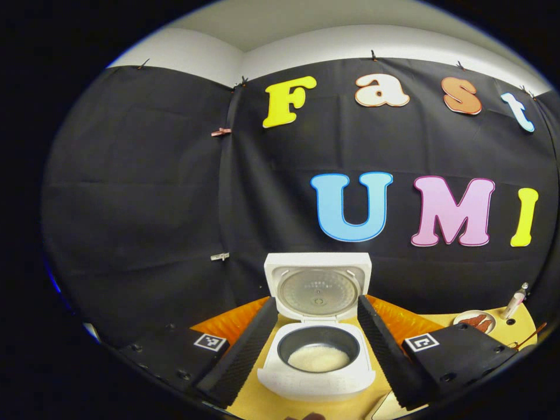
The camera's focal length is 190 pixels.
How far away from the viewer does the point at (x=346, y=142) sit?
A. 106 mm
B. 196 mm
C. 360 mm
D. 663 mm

D

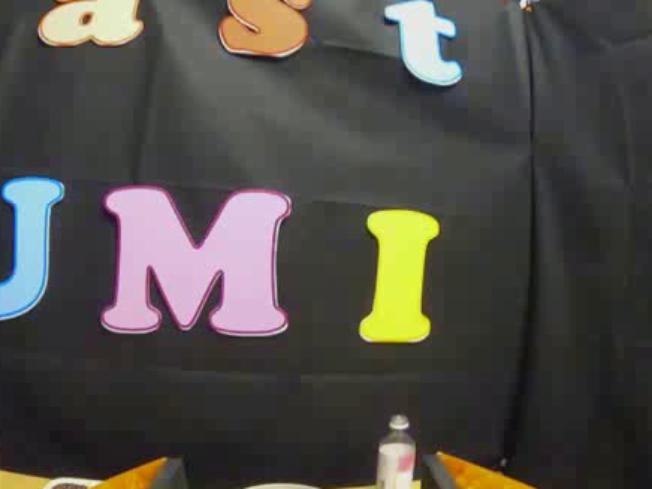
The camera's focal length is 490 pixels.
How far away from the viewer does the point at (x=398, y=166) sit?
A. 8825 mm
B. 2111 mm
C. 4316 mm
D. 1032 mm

D

